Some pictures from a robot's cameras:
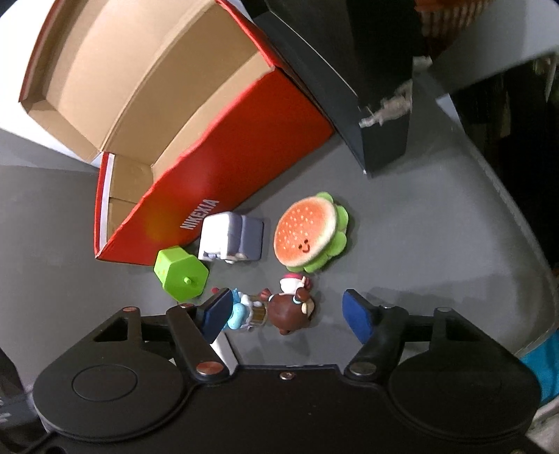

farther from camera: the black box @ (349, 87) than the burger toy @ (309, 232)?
yes

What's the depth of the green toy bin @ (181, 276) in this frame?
27.3 cm

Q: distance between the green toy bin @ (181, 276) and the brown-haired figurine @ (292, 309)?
15.2 cm

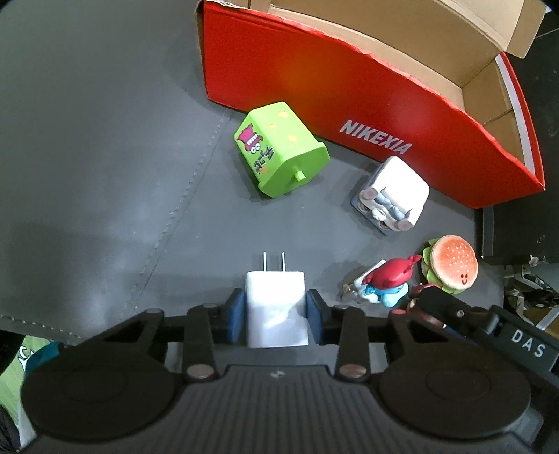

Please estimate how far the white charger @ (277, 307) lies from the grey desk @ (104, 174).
16.6 cm

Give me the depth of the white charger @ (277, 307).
14.8 cm

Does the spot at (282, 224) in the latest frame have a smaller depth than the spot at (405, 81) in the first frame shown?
no

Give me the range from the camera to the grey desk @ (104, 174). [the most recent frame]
17.2 cm

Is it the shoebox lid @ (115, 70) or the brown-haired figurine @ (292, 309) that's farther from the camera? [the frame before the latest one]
the shoebox lid

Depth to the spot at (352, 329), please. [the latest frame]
8.3 cm

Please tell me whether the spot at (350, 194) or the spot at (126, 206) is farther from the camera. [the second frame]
the spot at (350, 194)

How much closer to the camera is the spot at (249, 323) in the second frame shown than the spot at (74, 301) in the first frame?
11.9 cm

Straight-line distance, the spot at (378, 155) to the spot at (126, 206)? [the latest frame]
21.2 cm

